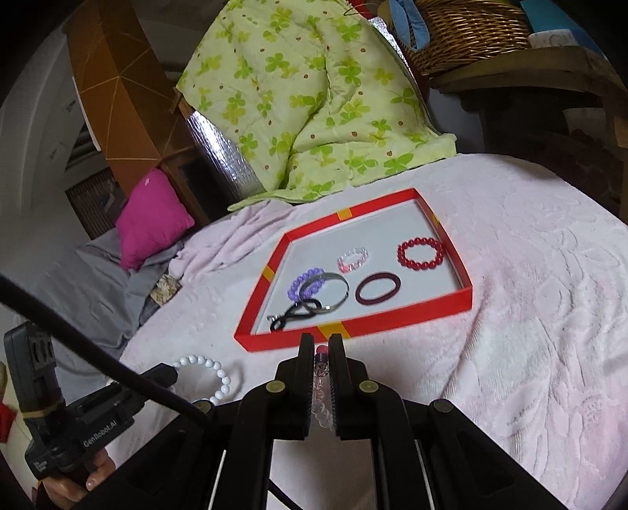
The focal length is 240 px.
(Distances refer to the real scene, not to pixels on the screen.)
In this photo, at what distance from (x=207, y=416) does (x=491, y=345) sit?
0.202 meters

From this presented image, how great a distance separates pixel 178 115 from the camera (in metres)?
0.897

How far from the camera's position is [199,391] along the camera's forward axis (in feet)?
0.843

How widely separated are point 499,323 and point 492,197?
0.257 m

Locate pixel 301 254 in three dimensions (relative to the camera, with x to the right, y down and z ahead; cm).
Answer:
(-3.0, -3.9, 42.1)

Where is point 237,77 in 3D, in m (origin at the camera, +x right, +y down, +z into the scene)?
(-0.337, -0.834, 0.707)

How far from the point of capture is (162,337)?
1.497 feet

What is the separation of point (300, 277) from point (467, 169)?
0.437 metres

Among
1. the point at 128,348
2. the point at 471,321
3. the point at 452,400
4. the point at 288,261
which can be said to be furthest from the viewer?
the point at 128,348

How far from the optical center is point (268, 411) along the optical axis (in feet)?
0.219

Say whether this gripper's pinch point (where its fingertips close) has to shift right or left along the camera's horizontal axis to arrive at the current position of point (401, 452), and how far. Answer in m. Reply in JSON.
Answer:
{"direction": "right", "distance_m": 0.020}

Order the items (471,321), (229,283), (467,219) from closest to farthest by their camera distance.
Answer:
1. (471,321)
2. (467,219)
3. (229,283)

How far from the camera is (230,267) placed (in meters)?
0.590

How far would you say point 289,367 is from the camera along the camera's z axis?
97 millimetres

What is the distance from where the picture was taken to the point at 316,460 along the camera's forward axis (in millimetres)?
152

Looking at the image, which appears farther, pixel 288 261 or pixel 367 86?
pixel 367 86

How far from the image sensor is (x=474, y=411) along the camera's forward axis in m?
0.125

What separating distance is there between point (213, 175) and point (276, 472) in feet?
4.034

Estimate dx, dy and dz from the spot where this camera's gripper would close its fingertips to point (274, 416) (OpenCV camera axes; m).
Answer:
(-0.016, 0.010, -0.060)

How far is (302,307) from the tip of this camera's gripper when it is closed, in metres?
0.174

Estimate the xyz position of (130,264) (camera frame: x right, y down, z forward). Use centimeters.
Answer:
(-75.2, -4.8, 74.8)

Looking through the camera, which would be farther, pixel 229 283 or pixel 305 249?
pixel 229 283

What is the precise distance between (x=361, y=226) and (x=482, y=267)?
22.0 cm

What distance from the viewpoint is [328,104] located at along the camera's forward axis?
2.452ft

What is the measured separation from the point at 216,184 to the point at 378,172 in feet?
2.763

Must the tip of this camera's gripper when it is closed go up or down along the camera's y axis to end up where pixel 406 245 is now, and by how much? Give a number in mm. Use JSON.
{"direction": "up", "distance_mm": 77}

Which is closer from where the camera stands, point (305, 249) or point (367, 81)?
point (305, 249)
